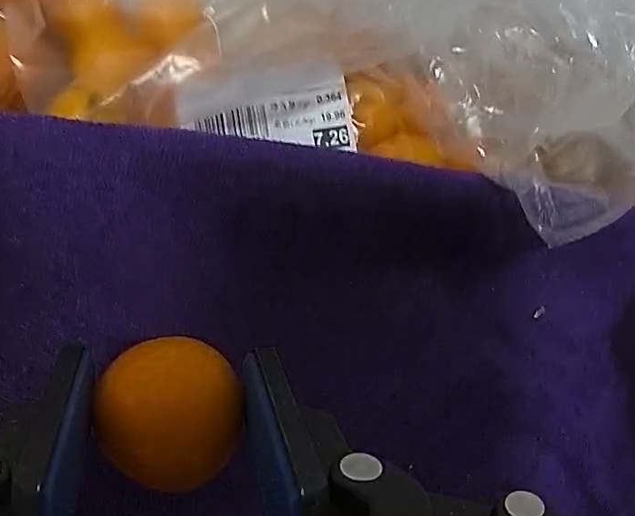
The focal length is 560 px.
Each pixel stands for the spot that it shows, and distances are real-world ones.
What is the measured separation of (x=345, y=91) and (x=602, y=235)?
129 millimetres

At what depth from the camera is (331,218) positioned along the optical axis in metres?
0.169

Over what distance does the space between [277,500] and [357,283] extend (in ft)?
0.332

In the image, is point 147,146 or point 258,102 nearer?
point 147,146

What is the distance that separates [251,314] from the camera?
157 mm

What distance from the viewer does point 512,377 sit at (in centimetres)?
18.6

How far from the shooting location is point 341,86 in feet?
0.587

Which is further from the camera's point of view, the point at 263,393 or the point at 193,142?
the point at 193,142

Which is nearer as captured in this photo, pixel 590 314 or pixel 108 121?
pixel 108 121

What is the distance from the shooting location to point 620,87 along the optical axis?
8.42 inches

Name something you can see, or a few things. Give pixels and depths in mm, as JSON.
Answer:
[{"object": "purple towel", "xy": [268, 245], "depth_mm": 162}, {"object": "small orange fruit", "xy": [168, 413], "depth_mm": 104}, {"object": "price label", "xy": [277, 119], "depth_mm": 169}]

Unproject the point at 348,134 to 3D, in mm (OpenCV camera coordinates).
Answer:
(11, -39, 177)

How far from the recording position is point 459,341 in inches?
7.32

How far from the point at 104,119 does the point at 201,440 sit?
92mm

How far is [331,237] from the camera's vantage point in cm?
17.0

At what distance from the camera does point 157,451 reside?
4.04 inches

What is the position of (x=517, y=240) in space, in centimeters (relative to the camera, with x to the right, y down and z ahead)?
(7.7, -0.5, 20.2)

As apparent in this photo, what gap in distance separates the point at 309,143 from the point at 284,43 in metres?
0.033
